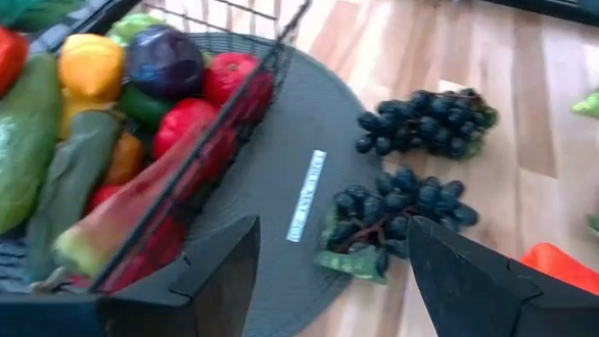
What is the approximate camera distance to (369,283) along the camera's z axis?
0.264 meters

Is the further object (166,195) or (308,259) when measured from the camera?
(308,259)

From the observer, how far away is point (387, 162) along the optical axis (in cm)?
32.5

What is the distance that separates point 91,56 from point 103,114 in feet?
0.229

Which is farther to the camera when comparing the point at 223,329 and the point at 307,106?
the point at 307,106

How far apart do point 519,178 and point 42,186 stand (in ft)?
1.313

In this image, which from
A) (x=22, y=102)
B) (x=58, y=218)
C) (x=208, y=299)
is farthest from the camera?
(x=22, y=102)

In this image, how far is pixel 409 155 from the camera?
1.089 ft

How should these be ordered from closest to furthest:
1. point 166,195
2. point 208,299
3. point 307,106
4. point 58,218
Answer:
1. point 208,299
2. point 166,195
3. point 58,218
4. point 307,106

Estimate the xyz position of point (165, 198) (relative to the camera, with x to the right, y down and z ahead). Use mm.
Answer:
(-66, 15, 165)

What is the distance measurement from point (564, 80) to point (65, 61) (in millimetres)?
539

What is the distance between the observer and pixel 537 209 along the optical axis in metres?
0.304

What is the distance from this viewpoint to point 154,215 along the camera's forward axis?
0.161 meters

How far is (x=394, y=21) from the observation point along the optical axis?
0.453 meters

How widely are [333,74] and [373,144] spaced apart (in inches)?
4.75

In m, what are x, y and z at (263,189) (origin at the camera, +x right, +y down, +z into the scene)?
(-0.033, 0.019, 0.305)

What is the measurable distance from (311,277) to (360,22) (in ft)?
1.140

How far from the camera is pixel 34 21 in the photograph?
24.7cm

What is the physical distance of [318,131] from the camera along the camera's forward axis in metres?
0.344

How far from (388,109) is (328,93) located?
0.089 metres

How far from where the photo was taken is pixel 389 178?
10.74 inches

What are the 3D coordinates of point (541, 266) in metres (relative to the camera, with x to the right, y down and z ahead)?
(0.191, 0.077, 0.251)

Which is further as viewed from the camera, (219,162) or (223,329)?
(219,162)
